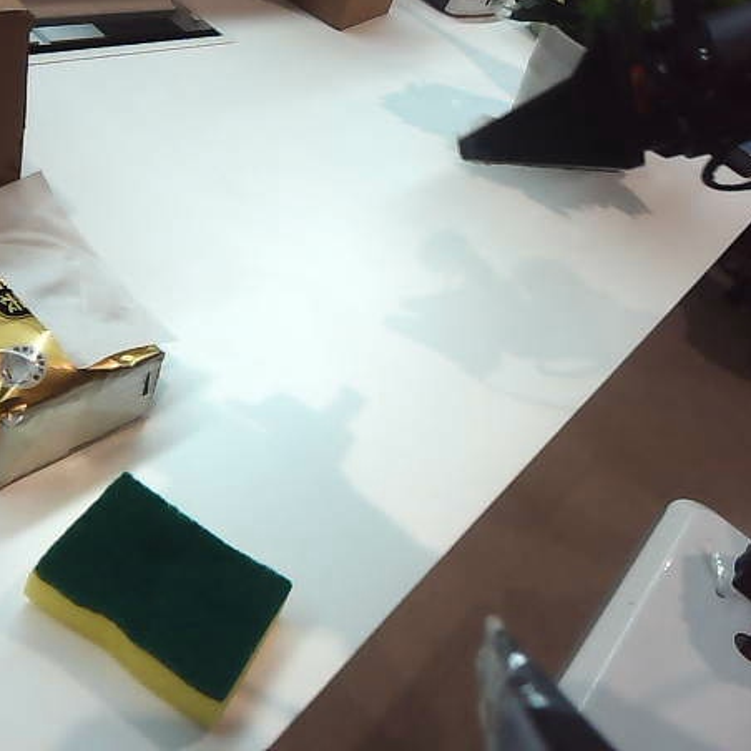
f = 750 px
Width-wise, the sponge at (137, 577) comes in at 69 millimeters.
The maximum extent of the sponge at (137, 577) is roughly 100 millimeters.
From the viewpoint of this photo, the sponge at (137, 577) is 344 millimeters away.
